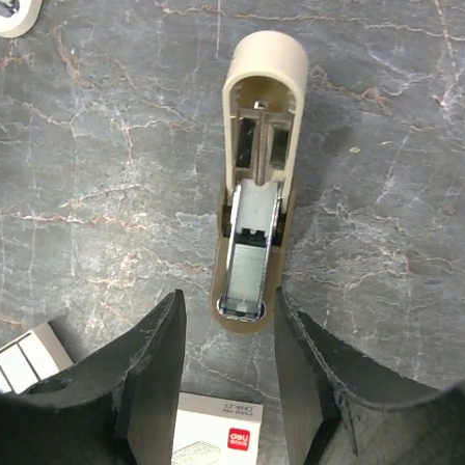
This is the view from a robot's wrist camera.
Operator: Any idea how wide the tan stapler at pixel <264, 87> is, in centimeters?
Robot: around 2.4 centimeters
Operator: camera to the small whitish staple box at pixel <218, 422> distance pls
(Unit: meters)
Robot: around 0.176 meters
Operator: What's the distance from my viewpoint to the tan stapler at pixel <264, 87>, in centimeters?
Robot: around 12.0 centimeters
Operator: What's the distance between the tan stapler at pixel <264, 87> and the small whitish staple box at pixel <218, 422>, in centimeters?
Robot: around 12.6 centimeters
